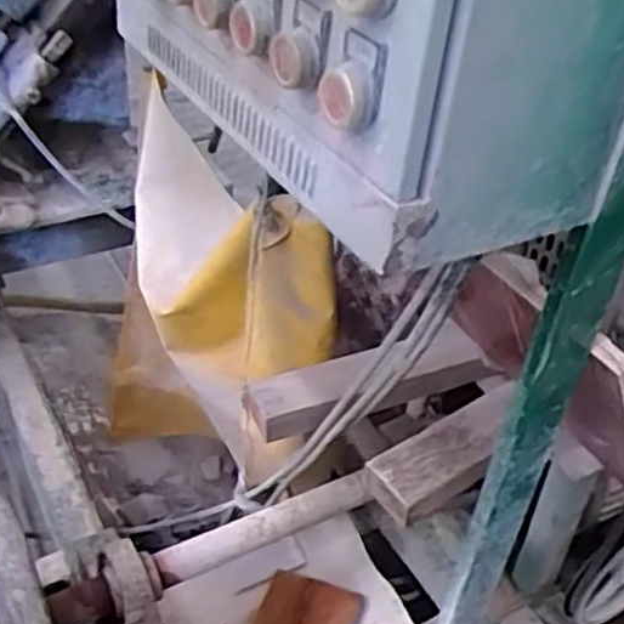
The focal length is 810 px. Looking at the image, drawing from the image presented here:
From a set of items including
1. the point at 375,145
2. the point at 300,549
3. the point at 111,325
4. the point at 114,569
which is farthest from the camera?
the point at 111,325

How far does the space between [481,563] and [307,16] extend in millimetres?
495

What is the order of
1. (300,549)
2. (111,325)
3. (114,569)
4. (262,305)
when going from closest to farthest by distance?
1. (114,569)
2. (262,305)
3. (300,549)
4. (111,325)

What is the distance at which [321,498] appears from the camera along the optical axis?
3.044 feet

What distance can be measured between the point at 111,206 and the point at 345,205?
2.679ft

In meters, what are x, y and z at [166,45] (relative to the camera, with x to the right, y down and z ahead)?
(-0.104, -0.192, 0.585)

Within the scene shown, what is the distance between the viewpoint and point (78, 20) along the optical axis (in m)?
1.013

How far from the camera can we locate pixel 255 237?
86.6 cm

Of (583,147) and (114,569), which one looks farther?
(114,569)

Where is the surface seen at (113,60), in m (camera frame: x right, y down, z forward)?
(-0.305, -0.388, 1.255)

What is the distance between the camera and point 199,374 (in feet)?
3.645

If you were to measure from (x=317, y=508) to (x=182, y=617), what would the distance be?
261mm

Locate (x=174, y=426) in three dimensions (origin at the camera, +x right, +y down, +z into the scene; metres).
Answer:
(-0.237, 0.198, 1.402)

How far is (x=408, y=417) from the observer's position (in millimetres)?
1112

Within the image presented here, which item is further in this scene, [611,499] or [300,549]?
[300,549]

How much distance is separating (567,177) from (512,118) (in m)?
0.067

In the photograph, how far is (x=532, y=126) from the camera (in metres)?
0.430

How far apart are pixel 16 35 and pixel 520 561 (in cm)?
90.2

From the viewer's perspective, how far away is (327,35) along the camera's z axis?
42.7 cm

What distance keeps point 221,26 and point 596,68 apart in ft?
0.735

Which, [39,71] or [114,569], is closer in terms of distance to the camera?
[114,569]

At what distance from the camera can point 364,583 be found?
1082 millimetres

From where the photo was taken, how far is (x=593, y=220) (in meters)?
0.500
